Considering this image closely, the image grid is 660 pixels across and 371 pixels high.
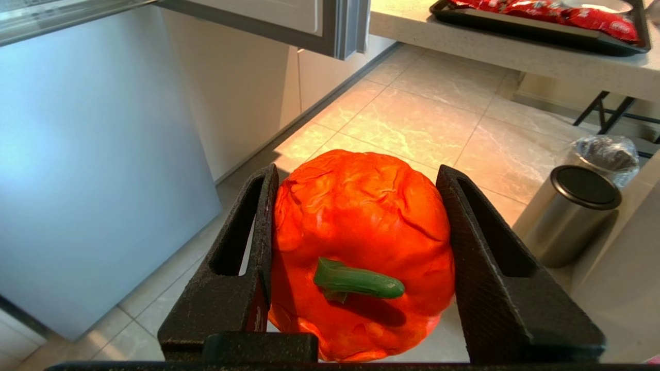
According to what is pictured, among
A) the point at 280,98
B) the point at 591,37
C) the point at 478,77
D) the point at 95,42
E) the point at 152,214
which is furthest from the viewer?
the point at 478,77

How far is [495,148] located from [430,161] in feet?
1.22

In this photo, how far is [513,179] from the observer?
1549 mm

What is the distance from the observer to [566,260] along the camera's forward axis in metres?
1.23

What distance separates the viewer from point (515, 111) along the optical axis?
77.38 inches

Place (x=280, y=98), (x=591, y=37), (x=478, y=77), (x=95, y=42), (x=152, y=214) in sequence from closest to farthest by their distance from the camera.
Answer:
(x=591, y=37), (x=95, y=42), (x=152, y=214), (x=280, y=98), (x=478, y=77)

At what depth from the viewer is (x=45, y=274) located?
2.784ft

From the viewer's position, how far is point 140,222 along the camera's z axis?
1.03m

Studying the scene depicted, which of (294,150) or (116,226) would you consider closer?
(116,226)

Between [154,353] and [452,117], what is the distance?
1.78 m

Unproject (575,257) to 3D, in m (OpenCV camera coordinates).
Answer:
(0.911, 0.270, 1.229)

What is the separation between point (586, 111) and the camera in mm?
1802

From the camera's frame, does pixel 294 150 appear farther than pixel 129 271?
Yes

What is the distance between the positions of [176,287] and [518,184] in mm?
1490

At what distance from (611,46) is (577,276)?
39.86 inches

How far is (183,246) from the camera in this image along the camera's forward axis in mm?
1259

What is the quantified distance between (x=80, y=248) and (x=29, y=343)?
1.264ft

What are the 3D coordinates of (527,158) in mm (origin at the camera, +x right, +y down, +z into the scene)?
(977, -129, 1653)

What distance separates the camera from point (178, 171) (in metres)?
1.08

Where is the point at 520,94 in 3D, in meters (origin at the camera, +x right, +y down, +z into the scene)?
(1.146, -0.547, 2.007)

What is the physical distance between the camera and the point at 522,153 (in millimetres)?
1687

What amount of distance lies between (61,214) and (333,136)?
1223mm

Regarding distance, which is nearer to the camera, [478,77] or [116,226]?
[116,226]
